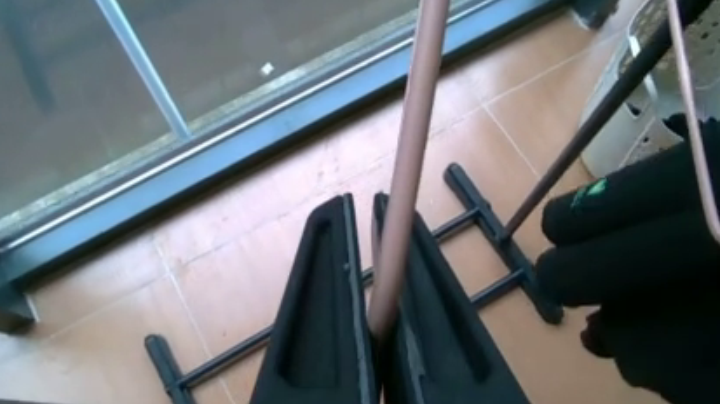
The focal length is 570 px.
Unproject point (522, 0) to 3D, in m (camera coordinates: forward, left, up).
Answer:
(1.475, -0.398, 0.498)

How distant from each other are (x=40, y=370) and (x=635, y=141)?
1.289 metres

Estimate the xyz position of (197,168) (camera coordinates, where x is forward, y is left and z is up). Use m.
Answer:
(1.279, 0.370, 0.077)

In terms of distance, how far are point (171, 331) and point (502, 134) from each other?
0.884 m

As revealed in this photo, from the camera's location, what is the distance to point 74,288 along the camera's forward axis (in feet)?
3.989

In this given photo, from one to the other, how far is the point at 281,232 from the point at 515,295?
20.76 inches

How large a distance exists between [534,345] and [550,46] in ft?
2.499

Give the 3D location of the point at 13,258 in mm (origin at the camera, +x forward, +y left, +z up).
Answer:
(1181, 758, -123)

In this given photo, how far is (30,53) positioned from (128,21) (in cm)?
15.9

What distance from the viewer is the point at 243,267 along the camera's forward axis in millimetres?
1242

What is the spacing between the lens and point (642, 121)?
1044 mm

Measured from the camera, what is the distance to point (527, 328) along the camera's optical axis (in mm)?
1205

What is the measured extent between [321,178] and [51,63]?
615 mm

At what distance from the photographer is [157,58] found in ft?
3.400

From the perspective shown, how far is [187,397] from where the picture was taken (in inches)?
43.43

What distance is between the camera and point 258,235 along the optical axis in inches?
50.07

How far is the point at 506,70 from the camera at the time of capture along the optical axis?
146.2 centimetres

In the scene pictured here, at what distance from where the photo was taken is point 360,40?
1346mm
